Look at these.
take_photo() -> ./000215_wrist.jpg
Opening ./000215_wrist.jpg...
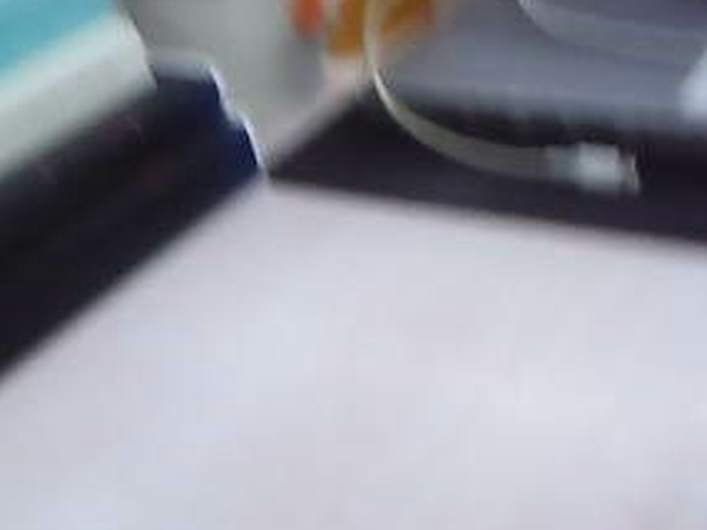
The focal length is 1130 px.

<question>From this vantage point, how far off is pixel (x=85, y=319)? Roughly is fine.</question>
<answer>38 cm.</answer>
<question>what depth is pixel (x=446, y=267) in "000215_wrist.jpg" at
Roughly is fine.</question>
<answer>40 cm.</answer>
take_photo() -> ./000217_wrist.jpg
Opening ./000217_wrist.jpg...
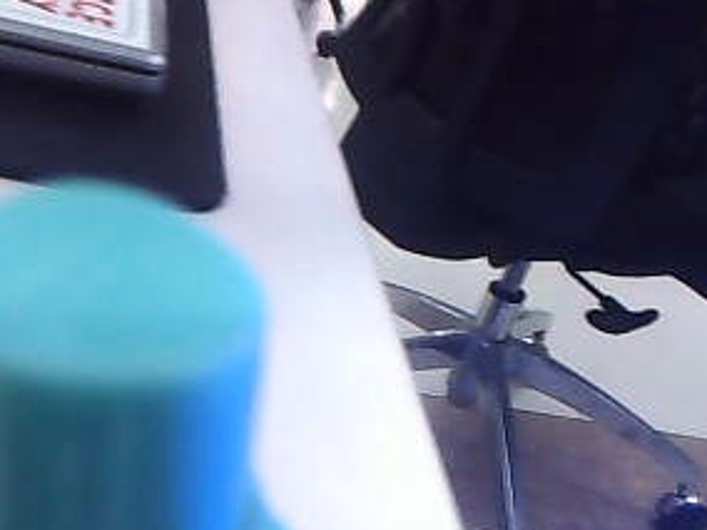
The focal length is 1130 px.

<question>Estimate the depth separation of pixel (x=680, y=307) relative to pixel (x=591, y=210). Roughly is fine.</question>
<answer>94 cm.</answer>
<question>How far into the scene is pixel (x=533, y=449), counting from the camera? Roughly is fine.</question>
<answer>156 cm.</answer>
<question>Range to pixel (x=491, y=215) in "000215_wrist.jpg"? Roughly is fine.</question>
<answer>43 cm.</answer>
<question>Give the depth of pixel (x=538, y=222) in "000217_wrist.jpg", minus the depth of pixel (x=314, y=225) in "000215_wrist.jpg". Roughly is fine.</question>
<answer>71 cm.</answer>
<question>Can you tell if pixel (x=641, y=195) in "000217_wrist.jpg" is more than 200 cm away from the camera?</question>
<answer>No.</answer>
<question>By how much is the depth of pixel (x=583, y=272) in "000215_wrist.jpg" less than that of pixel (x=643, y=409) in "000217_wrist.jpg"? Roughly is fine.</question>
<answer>130 cm.</answer>
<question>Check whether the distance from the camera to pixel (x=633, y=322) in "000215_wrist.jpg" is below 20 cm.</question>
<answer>No.</answer>
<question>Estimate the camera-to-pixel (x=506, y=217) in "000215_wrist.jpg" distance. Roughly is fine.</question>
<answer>43 cm.</answer>
